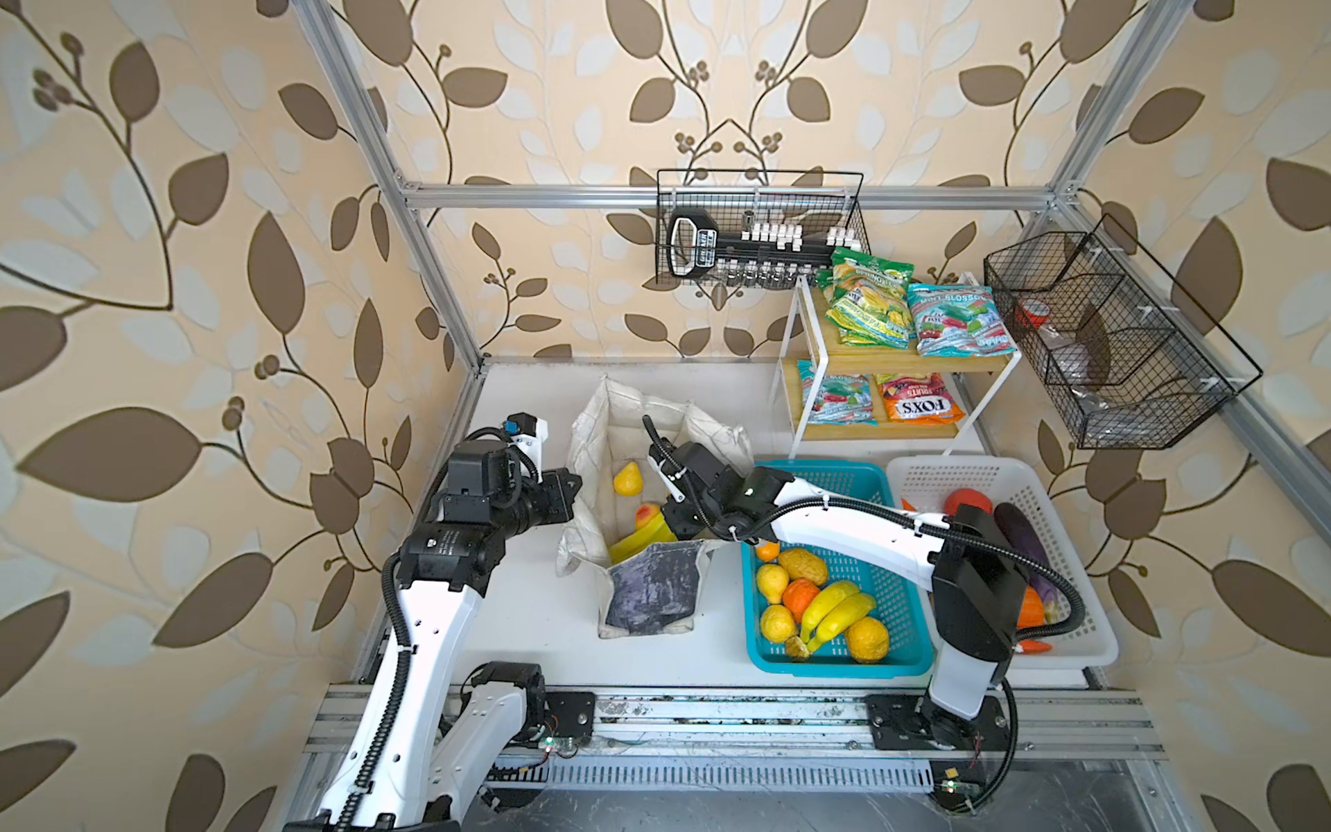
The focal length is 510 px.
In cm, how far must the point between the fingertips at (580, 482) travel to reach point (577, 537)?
8.6
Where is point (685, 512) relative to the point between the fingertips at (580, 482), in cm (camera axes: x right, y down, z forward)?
15.3, 4.3, -0.7
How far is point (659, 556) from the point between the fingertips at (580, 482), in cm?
16.0
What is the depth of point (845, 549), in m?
0.542
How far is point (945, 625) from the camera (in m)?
0.488
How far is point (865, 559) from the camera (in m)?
0.531
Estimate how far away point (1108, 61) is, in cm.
78.9
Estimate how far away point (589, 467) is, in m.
0.790
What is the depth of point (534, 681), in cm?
68.0
